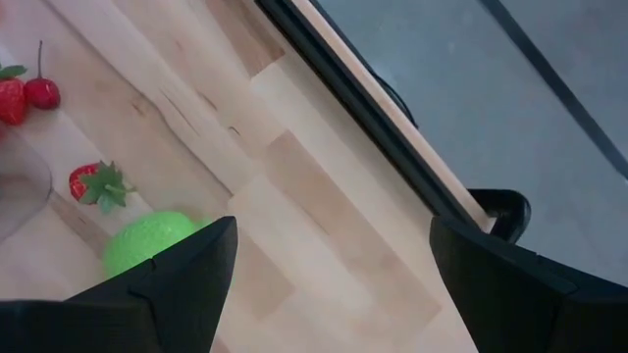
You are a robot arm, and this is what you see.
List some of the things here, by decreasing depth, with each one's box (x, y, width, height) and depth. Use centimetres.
red strawberry: [25, 41, 36, 69]; 23.8 cm
red strawberry: [69, 162, 65, 52]; 23.3 cm
green fruit: [103, 212, 96, 65]; 21.9 cm

